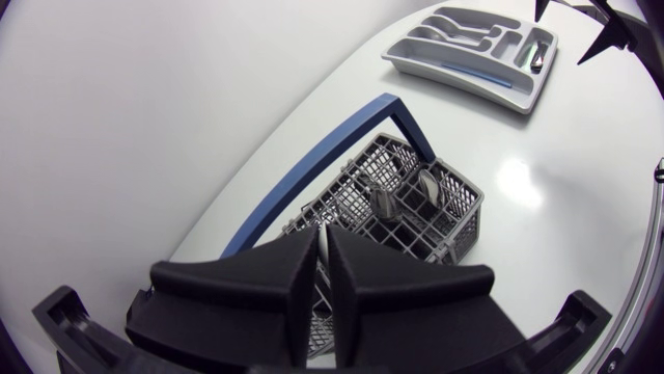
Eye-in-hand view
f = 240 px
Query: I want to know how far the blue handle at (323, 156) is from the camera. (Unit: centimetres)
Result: 15.1 cm, roughly.
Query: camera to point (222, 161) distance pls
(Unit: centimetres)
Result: About 67.9 cm.
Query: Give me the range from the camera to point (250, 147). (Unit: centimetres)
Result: 70.6 cm.
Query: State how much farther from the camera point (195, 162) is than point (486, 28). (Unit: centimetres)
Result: Close to 22.9 cm.
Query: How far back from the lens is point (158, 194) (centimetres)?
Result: Around 60.6 cm.
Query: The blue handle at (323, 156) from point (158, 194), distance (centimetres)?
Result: Just about 69.2 cm.
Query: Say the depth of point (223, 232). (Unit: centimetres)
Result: 57.1 cm or so.
